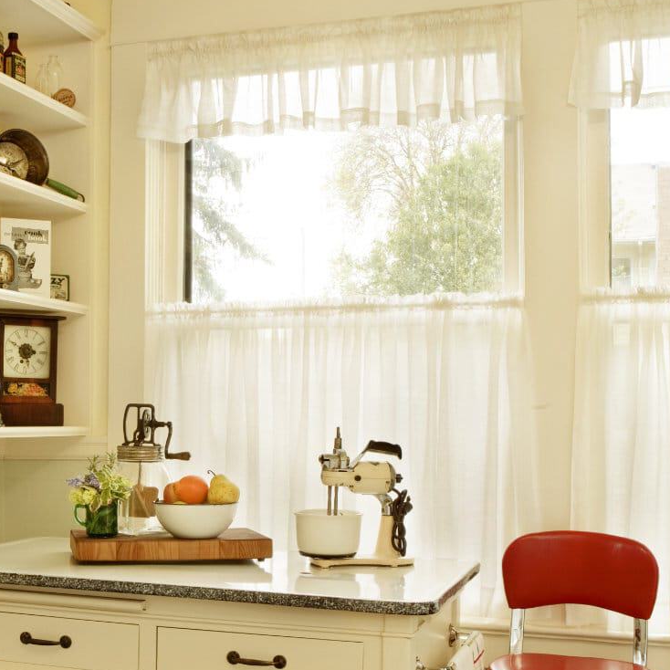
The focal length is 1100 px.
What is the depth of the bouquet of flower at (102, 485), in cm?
289.8
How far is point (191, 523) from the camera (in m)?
2.850
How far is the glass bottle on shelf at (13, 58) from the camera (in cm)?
336.3
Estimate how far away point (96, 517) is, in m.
2.893
